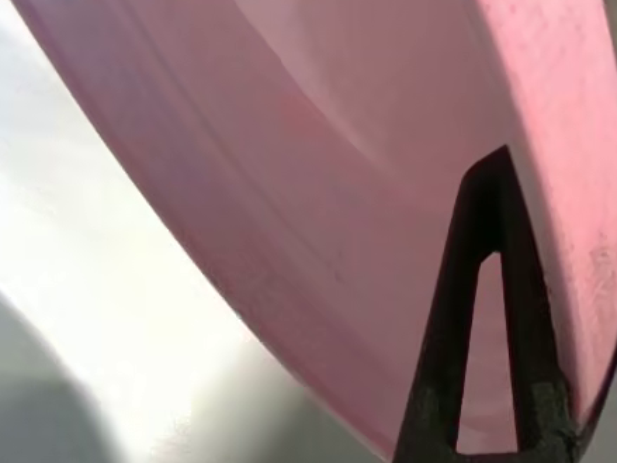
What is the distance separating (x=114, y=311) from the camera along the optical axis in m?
0.36

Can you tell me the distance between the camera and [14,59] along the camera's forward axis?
41.7 centimetres

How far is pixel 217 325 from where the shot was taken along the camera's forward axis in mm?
369

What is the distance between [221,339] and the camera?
14.42 inches

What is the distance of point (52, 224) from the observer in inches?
14.76

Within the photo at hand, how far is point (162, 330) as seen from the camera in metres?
0.36

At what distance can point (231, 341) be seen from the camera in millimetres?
366

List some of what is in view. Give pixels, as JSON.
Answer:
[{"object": "pink plate", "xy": [281, 14]}]

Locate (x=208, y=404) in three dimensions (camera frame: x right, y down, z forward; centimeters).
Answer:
(-3.4, 6.2, 34.9)

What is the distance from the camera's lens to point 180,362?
0.36 meters
